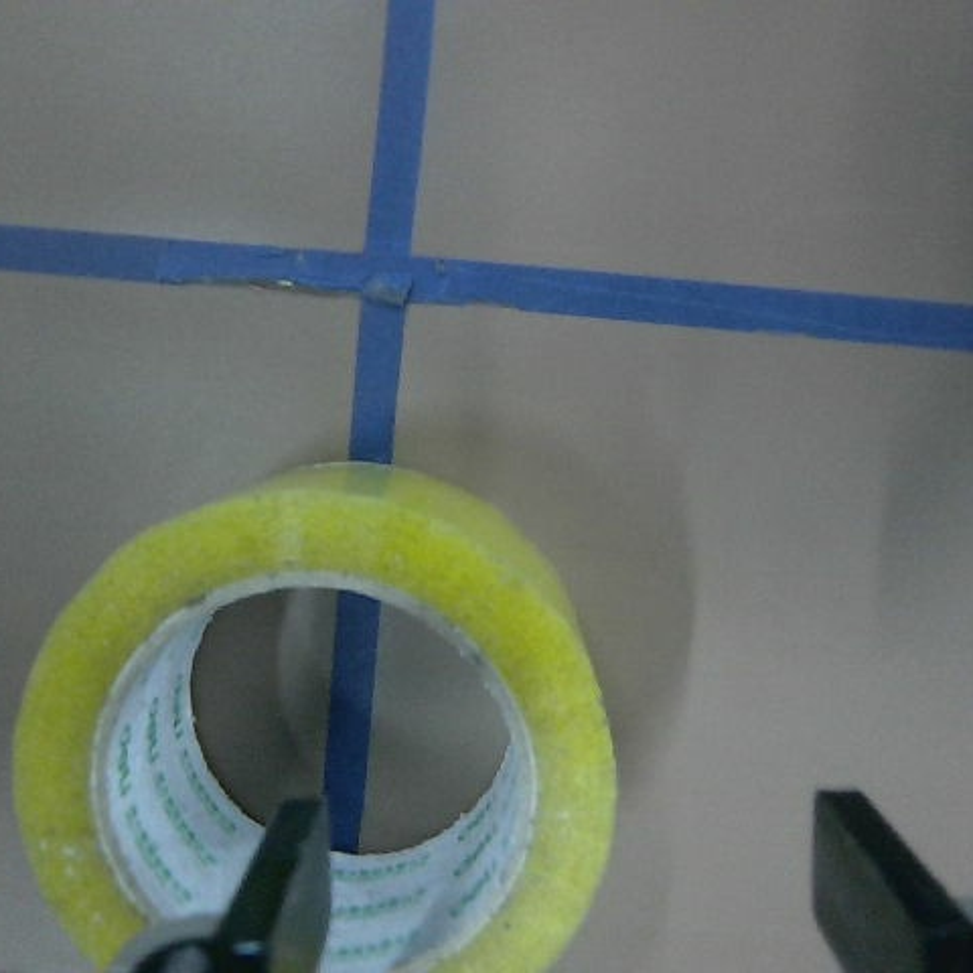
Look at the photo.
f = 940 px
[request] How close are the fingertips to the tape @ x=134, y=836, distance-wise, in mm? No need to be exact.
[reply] Around 83 mm.
